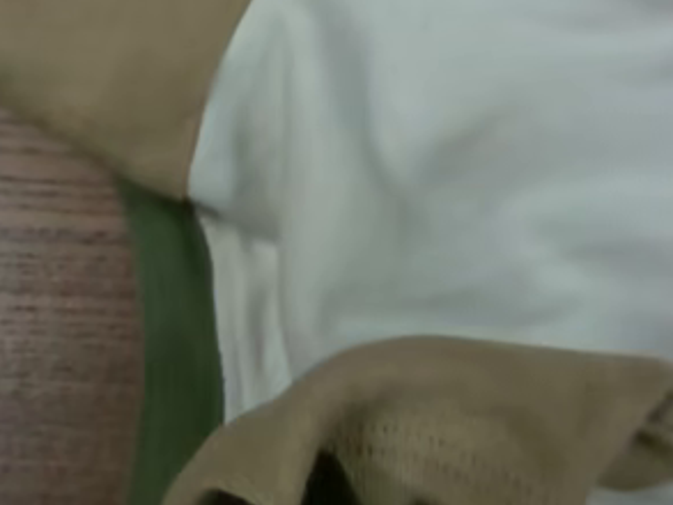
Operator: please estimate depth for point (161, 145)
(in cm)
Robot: 14.9
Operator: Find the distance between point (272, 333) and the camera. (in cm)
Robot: 14.6
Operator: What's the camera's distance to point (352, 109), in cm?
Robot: 14.9
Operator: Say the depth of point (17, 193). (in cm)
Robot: 14.8
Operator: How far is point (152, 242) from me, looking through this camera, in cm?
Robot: 14.8
